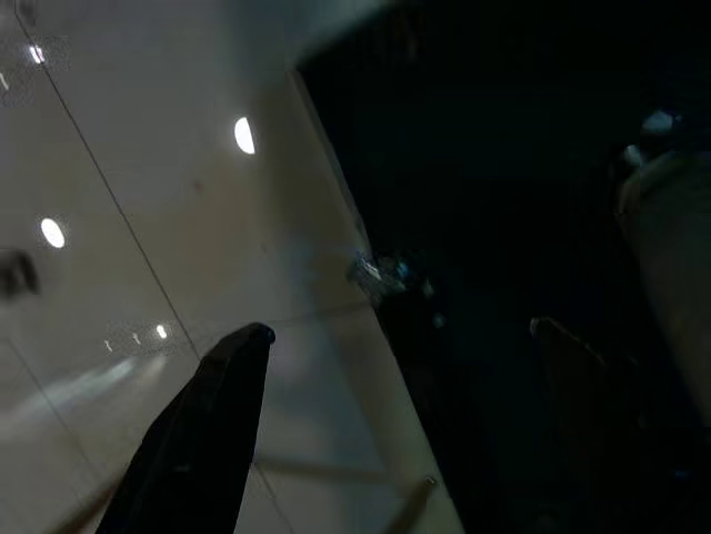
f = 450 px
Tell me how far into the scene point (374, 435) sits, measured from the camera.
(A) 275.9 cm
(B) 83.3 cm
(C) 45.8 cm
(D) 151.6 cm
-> B
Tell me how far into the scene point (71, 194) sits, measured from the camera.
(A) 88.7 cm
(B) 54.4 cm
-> A
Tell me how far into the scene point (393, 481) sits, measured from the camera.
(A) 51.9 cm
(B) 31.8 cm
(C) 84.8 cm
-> C
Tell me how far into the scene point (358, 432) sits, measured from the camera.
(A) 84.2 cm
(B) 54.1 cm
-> A
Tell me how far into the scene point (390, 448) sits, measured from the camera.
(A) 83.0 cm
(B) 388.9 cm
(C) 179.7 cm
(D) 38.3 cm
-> A
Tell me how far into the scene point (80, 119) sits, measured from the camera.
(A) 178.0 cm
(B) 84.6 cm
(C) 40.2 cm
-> B
